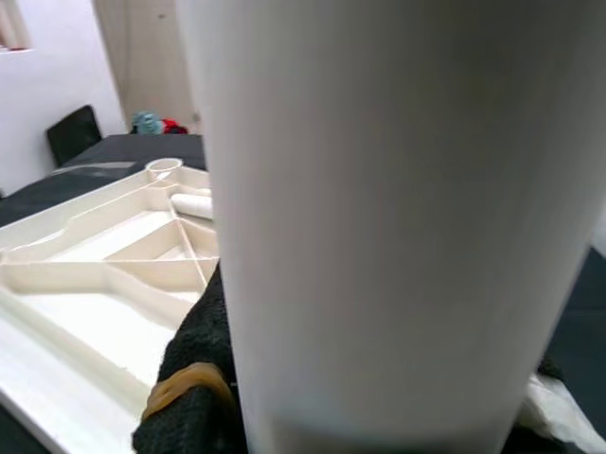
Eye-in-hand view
> If I'm looking through this camera, how far away is the spot at pixel (287, 59), in millimeters?
It's 40 millimetres away.
> Kindly provide the distance between the spot at pixel (287, 59) and the spot at pixel (390, 283). In millimeters, please.
Close to 29 millimetres.
> Which is nearest the camera out of the spot at pixel (401, 347) and the spot at pixel (80, 380)?
It's the spot at pixel (401, 347).
